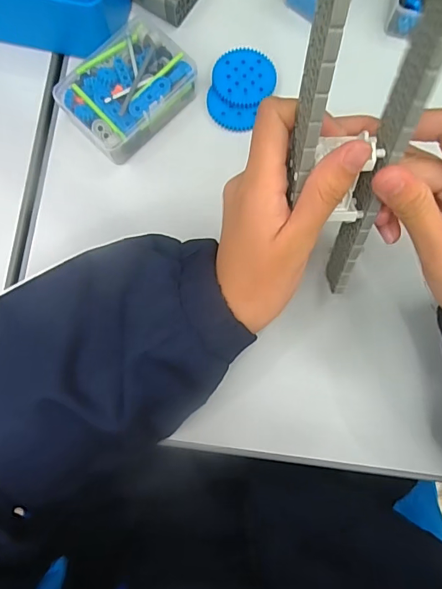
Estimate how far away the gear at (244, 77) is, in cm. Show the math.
Endpoints: (211, 78), (277, 78)
Actual size ≈ 5.3 cm
Size in the image = 277 - 211 = 66 px
Focal length ≈ 430 px
Distance = focal length × actual size / size in the image = 430 × 5.3 / 66 = 34.5 cm
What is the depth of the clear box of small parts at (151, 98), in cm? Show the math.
Endpoints: (82, 132), (176, 44)
Actual size ≈ 10.0 cm
Size in the image = √((176 - 82)² + (132 - 44)²) = 129 px
Distance = focal length × actual size / size in the image = 430 × 10.0 / 129 = 33.3 cm
